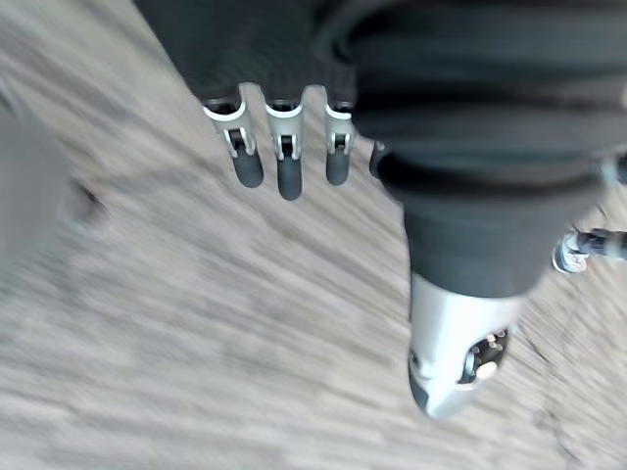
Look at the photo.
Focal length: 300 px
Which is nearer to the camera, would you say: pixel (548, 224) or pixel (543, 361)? pixel (548, 224)
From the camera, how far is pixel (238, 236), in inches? about 24 inches
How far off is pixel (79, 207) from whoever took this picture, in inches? about 18 inches
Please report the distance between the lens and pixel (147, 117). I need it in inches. about 20 inches
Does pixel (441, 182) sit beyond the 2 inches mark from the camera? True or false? true
